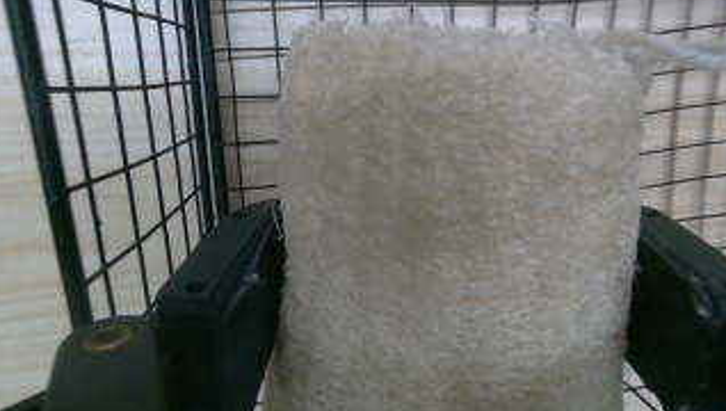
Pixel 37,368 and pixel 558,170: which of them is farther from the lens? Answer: Pixel 37,368.
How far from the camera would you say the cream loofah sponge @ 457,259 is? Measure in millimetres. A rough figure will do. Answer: About 71 millimetres.
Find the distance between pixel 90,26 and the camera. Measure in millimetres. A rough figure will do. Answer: About 138 millimetres.
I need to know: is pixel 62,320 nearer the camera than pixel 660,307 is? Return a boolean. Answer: False
